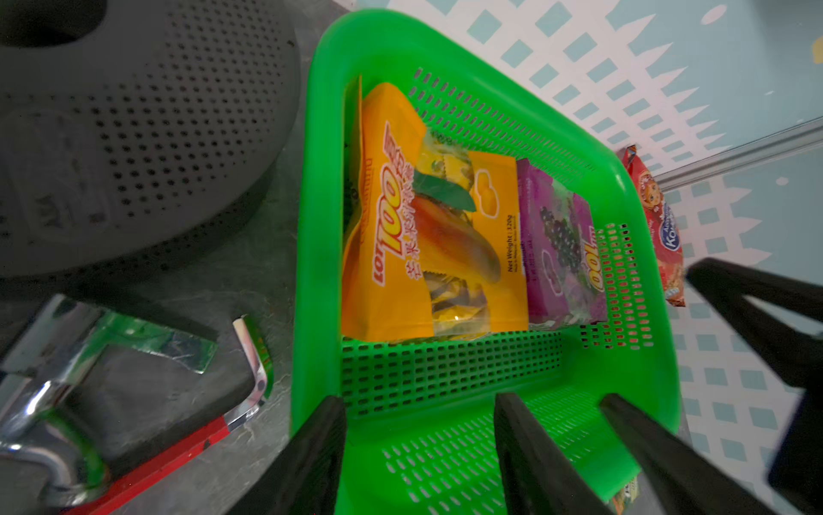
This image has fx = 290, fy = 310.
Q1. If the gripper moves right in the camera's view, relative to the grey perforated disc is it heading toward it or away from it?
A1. away from it

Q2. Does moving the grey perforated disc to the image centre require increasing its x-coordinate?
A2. yes

